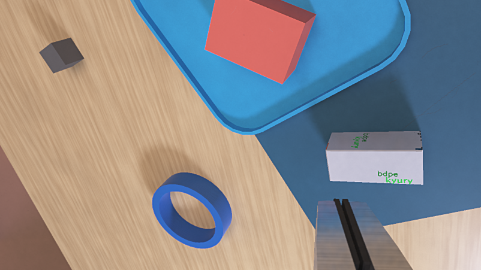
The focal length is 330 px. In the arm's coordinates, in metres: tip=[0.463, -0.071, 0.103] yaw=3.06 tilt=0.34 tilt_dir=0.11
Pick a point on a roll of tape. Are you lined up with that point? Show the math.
Roll of tape: pixel (182, 225)
Spot straight below the gripper: (377, 46)
Offset right in the image ~ -0.197 m
Offset up in the image ~ -0.245 m
Image right, in the arm's axes = (cos(yaw), sin(yaw)) = (cos(3.06), sin(3.06)) = (-0.997, 0.082)
Image up, in the arm's axes = (-sin(yaw), cos(yaw)) = (-0.082, -0.997)
Move = offset right * image right + offset up * image up = -0.197 * (-0.997, 0.082) + (-0.245) * (-0.082, -0.997) = (0.216, 0.228) m
New position = tip + move = (0.463, -0.071) + (0.216, 0.228) = (0.679, 0.157) m
Length of the move = sqrt(0.216**2 + 0.228**2) = 0.314 m
Lined up (within 0.02 m)? 0.314 >= 0.02, so no
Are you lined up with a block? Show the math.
Block: pixel (258, 31)
Spot straight below the gripper: (377, 46)
Offset right in the image ~ -0.081 m
Offset up in the image ~ 0.013 m
Image right, in the arm's axes = (cos(yaw), sin(yaw)) = (cos(3.06), sin(3.06)) = (-0.997, 0.082)
Image up, in the arm's axes = (-sin(yaw), cos(yaw)) = (-0.082, -0.997)
Move = offset right * image right + offset up * image up = -0.081 * (-0.997, 0.082) + 0.013 * (-0.082, -0.997) = (0.080, -0.020) m
New position = tip + move = (0.463, -0.071) + (0.080, -0.020) = (0.543, -0.091) m
Length of the move = sqrt(0.080**2 + (-0.020)**2) = 0.082 m
Lined up (within 0.02 m)? 0.082 >= 0.02, so no
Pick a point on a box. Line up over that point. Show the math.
Box: pixel (376, 157)
Spot straight below the gripper: (377, 46)
Offset right in the image ~ 0.013 m
Offset up in the image ~ -0.077 m
Image right, in the arm's axes = (cos(yaw), sin(yaw)) = (cos(3.06), sin(3.06)) = (-0.997, 0.082)
Image up, in the arm's axes = (-sin(yaw), cos(yaw)) = (-0.082, -0.997)
Move = offset right * image right + offset up * image up = 0.013 * (-0.997, 0.082) + (-0.077) * (-0.082, -0.997) = (-0.007, 0.078) m
New position = tip + move = (0.463, -0.071) + (-0.007, 0.078) = (0.456, 0.007) m
Length of the move = sqrt((-0.007)**2 + 0.078**2) = 0.078 m
Already lined up (within 0.02 m)? 0.078 >= 0.02, so no
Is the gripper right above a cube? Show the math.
Cube: pixel (61, 55)
Spot straight below the gripper: (377, 46)
Offset right in the image ~ -0.306 m
Offset up in the image ~ -0.031 m
Image right, in the arm's axes = (cos(yaw), sin(yaw)) = (cos(3.06), sin(3.06)) = (-0.997, 0.082)
Image up, in the arm's axes = (-sin(yaw), cos(yaw)) = (-0.082, -0.997)
Move = offset right * image right + offset up * image up = -0.306 * (-0.997, 0.082) + (-0.031) * (-0.082, -0.997) = (0.308, 0.006) m
New position = tip + move = (0.463, -0.071) + (0.308, 0.006) = (0.771, -0.065) m
Length of the move = sqrt(0.308**2 + 0.006**2) = 0.308 m
Lined up (within 0.02 m)? 0.308 >= 0.02, so no
